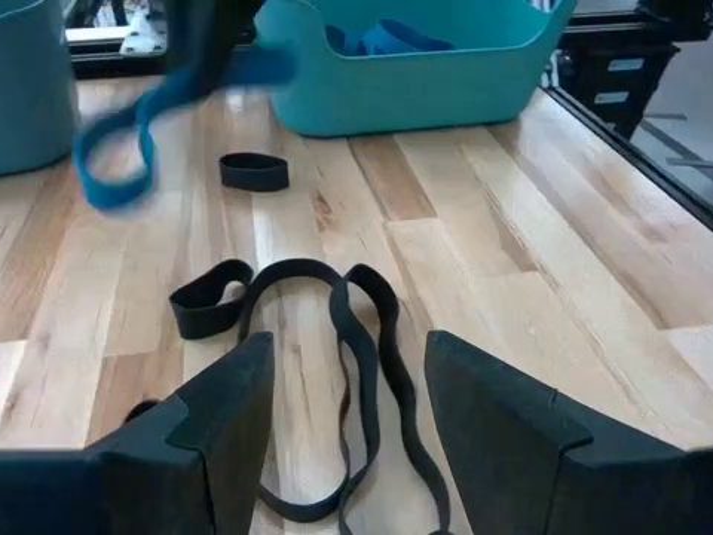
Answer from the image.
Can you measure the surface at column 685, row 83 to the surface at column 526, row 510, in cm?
335.6 centimetres
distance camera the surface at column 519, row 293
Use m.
0.301 metres
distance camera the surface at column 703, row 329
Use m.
0.288 metres
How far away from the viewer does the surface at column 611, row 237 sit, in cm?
34.7 centimetres
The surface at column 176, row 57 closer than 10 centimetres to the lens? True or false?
false
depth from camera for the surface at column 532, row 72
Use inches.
16.2 inches
